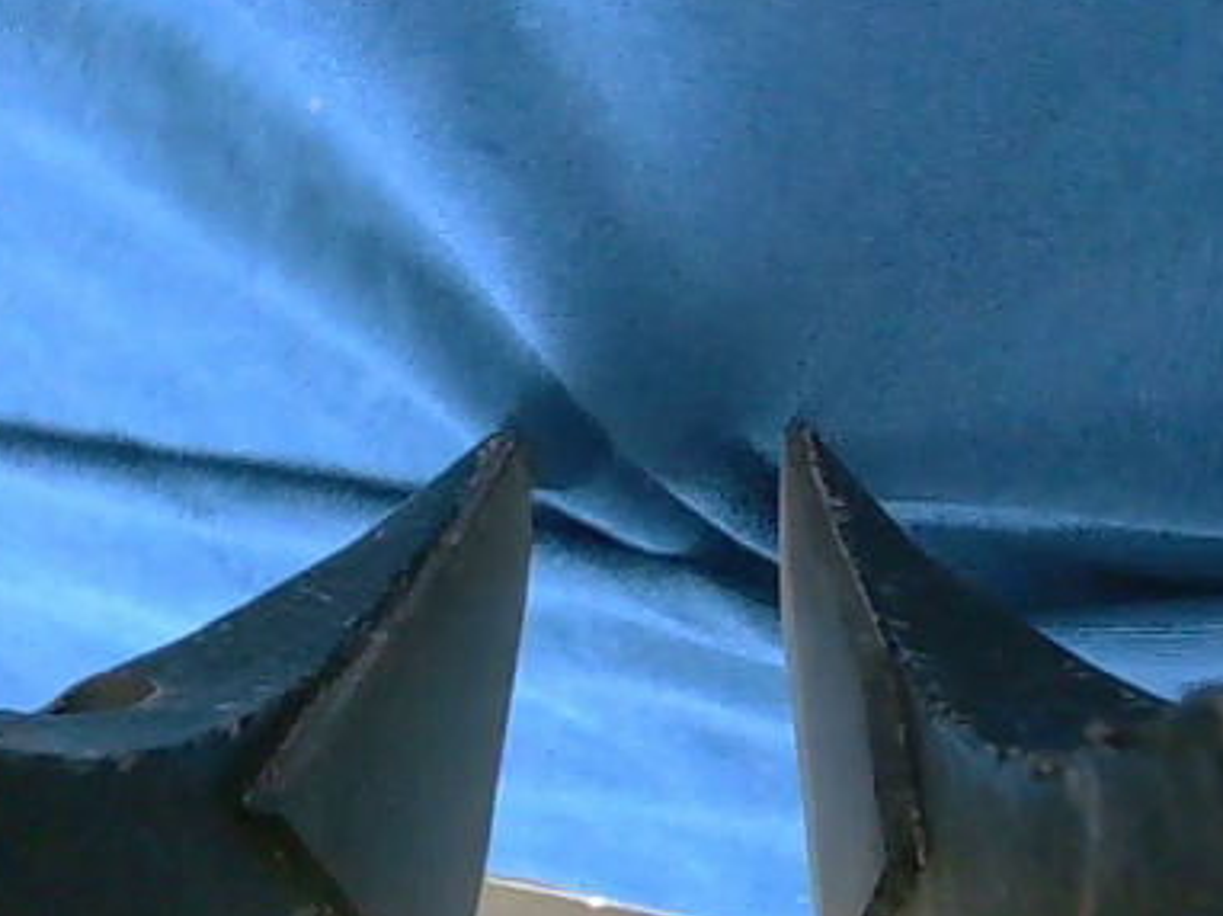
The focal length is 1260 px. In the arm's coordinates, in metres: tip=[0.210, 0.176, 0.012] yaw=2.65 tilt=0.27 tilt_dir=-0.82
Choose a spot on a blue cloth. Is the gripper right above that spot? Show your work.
Blue cloth: pixel (1058, 24)
Spot straight below the gripper: (650, 463)
Gap right in the image ~ 0.035 m
Gap up in the image ~ 0.062 m
Image right, in the arm's axes = (cos(yaw), sin(yaw)) = (cos(2.65), sin(2.65)) = (-0.882, 0.472)
Image up, in the arm's axes = (-sin(yaw), cos(yaw)) = (-0.472, -0.882)
Move = gap right * image right + gap up * image up = 0.035 * (-0.882, 0.472) + 0.062 * (-0.472, -0.882) = (-0.060, -0.038) m
Target = tip + move = (0.210, 0.176) + (-0.060, -0.038) = (0.150, 0.138) m
Length of the move = sqrt((-0.060)**2 + (-0.038)**2) = 0.071 m
Lined up (within 0.02 m)? 0.071 >= 0.02, so no
